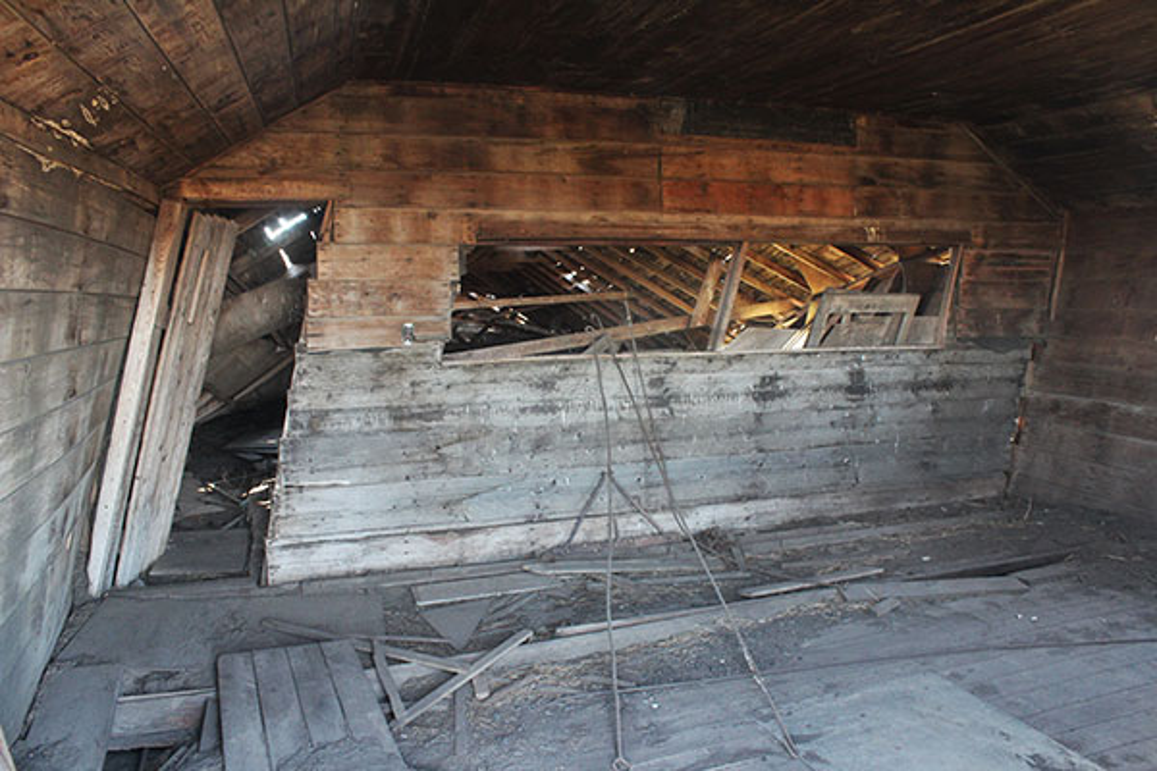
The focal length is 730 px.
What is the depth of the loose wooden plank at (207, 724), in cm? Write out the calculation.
Opposite edges: (209, 697), (209, 752)
Physical size ~ 19.9 cm
Apparent size = 752 - 697 = 55 px
Distance = focal length * physical size / apparent size = 730 * 19.9 / 55 = 264.1 cm
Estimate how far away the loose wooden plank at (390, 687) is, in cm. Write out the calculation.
Opposite edges: (374, 644), (401, 717)
Physical size ~ 31.1 cm
Apparent size = sqrt((401 - 374)**2 + (717 - 644)**2) = 78 px
Distance = focal length * physical size / apparent size = 730 * 31.1 / 78 = 291.1 cm
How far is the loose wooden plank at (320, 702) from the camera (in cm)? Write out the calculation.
Opposite edges: (303, 646), (330, 743)
Physical size ~ 38.5 cm
Apparent size = sqrt((330 - 303)**2 + (743 - 646)**2) = 101 px
Distance = focal length * physical size / apparent size = 730 * 38.5 / 101 = 278.3 cm
